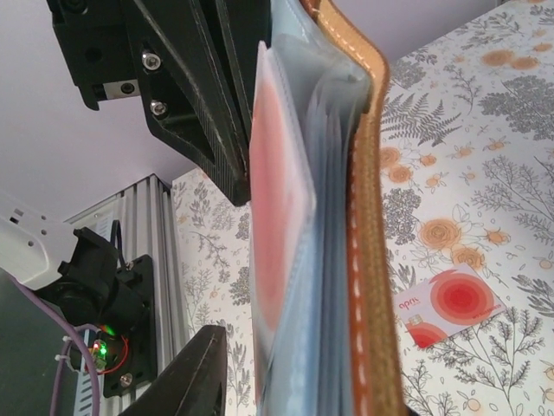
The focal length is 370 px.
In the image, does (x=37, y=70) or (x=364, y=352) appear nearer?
(x=364, y=352)

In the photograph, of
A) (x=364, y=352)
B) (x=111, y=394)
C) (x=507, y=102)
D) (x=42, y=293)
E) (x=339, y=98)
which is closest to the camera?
(x=364, y=352)

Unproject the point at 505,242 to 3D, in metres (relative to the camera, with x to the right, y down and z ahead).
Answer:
(0.231, 0.035, 0.381)

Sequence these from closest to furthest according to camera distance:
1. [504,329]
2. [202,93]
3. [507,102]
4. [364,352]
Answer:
1. [364,352]
2. [202,93]
3. [504,329]
4. [507,102]

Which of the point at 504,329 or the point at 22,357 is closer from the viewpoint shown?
the point at 504,329

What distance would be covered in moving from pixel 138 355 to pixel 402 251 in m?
0.335

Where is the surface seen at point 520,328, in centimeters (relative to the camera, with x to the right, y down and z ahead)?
(21.2, 10.4, 32.7)

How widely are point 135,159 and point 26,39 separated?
0.816ft

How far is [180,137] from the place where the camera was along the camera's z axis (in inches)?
5.57

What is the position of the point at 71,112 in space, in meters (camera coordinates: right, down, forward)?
(-0.341, -0.159, 0.602)

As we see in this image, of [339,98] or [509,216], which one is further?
[509,216]

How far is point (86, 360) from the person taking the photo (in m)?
0.427

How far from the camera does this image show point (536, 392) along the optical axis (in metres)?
0.295

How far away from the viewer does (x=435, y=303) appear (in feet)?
1.203

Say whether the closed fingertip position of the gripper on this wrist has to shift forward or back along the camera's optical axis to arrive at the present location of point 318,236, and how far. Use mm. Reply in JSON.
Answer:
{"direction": "back", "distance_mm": 34}

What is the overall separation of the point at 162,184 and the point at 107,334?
1.107 feet

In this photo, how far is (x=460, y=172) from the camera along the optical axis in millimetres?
456

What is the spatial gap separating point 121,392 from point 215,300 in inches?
5.92

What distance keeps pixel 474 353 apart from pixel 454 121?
313mm

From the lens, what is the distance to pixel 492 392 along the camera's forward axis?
30.6 centimetres

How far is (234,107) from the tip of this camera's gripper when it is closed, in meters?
0.066

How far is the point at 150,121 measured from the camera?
0.500 ft

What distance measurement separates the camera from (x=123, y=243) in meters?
0.614

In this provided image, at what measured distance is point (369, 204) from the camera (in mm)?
65

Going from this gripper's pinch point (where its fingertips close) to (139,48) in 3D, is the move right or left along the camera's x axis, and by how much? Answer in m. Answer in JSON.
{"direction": "left", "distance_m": 0.046}

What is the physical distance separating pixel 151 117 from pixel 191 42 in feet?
0.160

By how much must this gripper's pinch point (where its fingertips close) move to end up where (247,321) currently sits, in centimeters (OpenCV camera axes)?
(-3.4, 9.9, 34.0)
